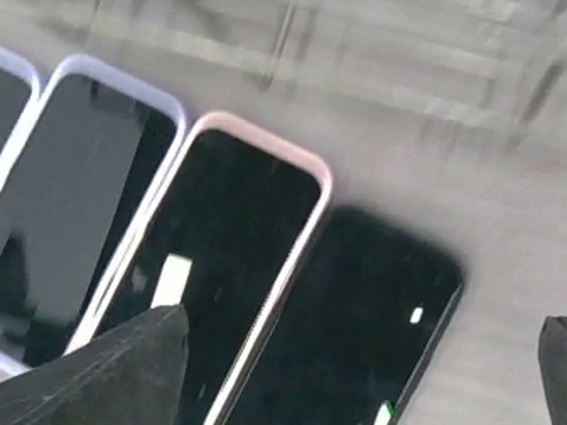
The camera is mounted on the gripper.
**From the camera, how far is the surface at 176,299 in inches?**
It's 12.7in away.

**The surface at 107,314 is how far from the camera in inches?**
I'd say 12.9in.

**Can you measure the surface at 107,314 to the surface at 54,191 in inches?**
Around 2.6in.

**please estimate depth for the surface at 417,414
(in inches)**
The depth is 11.9in.

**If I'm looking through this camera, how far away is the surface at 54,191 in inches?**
Approximately 13.4in.

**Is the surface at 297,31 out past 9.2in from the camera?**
yes

